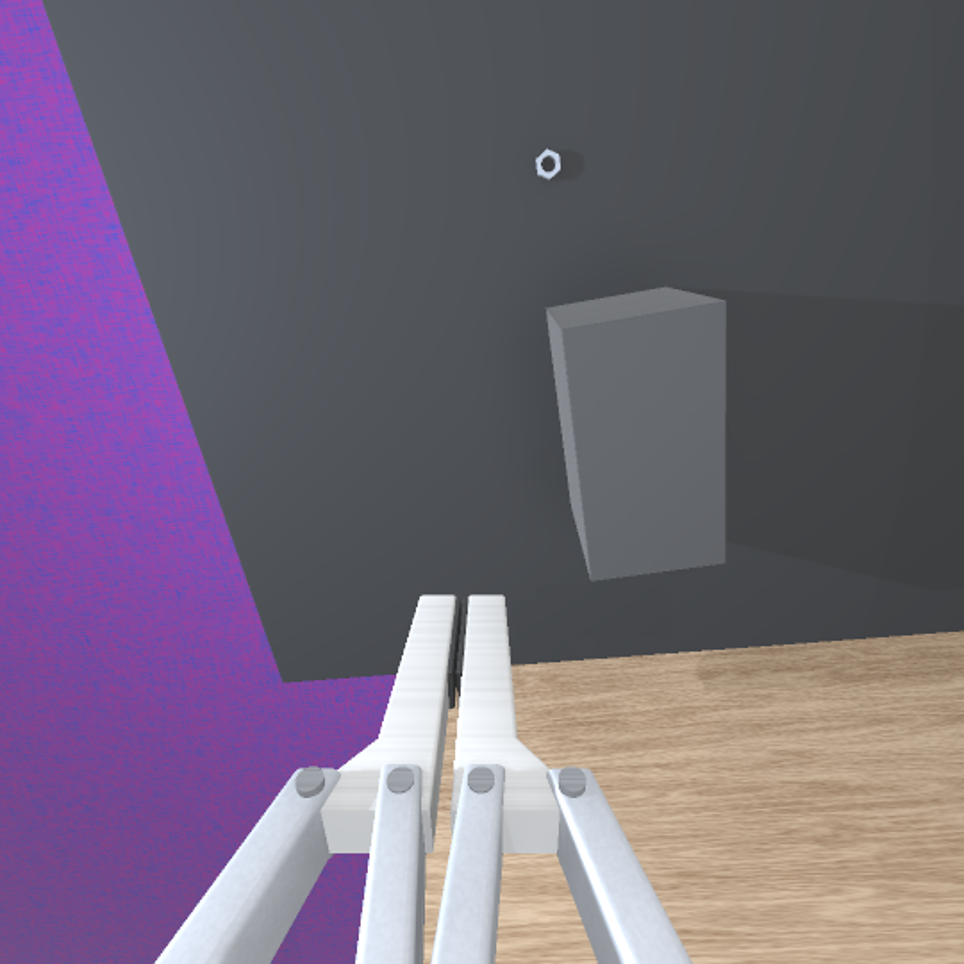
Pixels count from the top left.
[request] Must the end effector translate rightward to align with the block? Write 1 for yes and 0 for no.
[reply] 1
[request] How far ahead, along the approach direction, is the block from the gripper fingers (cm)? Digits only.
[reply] 7.6
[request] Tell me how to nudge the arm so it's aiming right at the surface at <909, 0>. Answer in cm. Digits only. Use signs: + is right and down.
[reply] (16.8, -17.5)
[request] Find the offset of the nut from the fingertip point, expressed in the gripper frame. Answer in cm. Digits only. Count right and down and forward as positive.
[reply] (3.3, -12.1, 14.7)
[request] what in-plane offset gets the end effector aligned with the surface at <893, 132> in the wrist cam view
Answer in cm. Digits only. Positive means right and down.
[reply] (17.5, -13.1)
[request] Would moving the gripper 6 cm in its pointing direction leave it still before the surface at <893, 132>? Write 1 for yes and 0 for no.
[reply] 1
